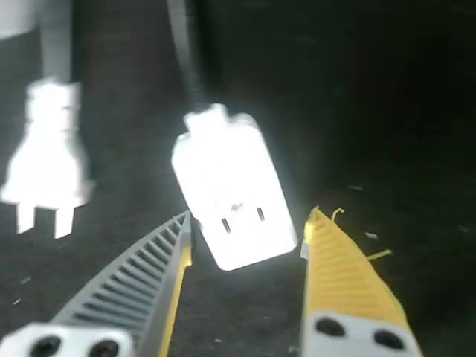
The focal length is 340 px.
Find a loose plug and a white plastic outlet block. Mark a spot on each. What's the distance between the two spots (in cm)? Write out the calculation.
Loose plug: at (46, 167), depth ≈ 12.0 cm
White plastic outlet block: at (231, 197), depth ≈ 11.5 cm
Difference in the image plane ≈ 6.6 cm
Depth difference = 12.0 - 11.5 = 0.5 cm
Total distance = sqrt(difference in the image plane^2 + depth difference^2) = sqrt(6.6^2 + 0.5^2) = 6.6 cm
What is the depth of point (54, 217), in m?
0.136
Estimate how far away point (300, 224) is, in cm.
14.2
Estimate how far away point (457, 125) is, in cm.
12.4
